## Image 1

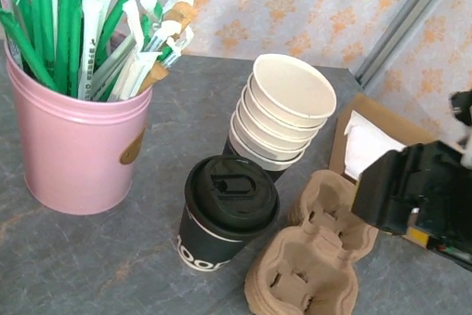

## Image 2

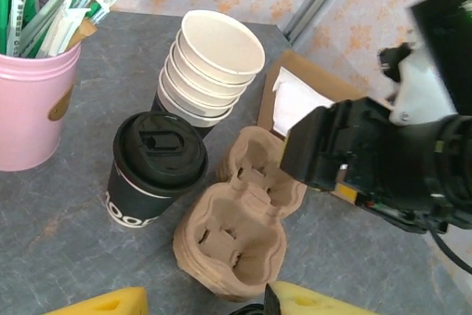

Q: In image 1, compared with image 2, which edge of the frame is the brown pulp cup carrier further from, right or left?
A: left
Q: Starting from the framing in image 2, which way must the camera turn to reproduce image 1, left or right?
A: left
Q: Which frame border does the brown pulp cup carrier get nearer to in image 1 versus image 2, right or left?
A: right
